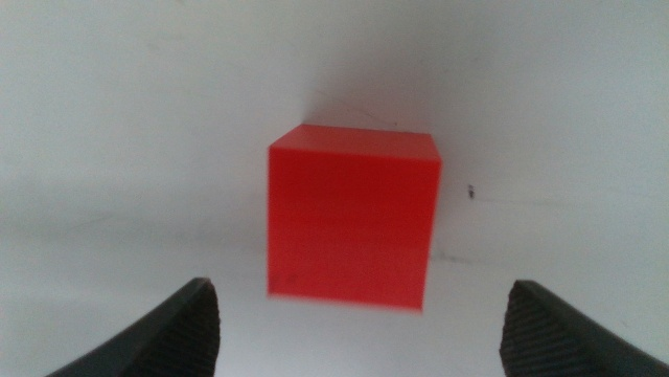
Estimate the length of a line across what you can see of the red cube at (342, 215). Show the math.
Actual size ≈ 4.8 cm
Edges: (267, 209), (433, 223)
Size in the image = sqrt((433 - 267)^2 + (223 - 209)^2) = 167 px
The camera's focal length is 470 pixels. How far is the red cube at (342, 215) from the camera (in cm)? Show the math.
Distance from the camera = focal length * actual size / size in the image = 470 * 4.8 / 167 = 13.5 cm
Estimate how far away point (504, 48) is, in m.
0.164
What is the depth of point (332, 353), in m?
0.204
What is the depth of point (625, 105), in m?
0.164
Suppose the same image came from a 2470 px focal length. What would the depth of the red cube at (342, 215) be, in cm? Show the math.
Distance from the camera = focal length * actual size / size in the image = 2470 * 4.8 / 167 = 71.0 cm
